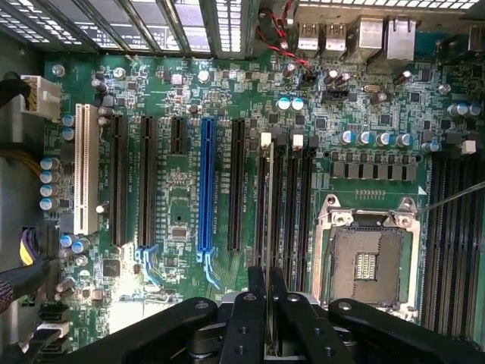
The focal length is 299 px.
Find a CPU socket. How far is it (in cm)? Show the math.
Pixel: (370, 261)
Endpoints: (312, 254), (418, 259)
Span in pixels = √((418 − 312)² + (259 − 254)²) = 106 px
Physical span ≈ 7.8 cm
Depth = focal length × physical span ÷ span in pixels = 299 × 7.8 ÷ 106 = 22.0 cm
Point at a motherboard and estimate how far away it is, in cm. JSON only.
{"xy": [181, 198], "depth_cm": 21.1}
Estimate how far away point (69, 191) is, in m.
0.208
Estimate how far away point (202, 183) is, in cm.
20.2
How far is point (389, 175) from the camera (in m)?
0.208
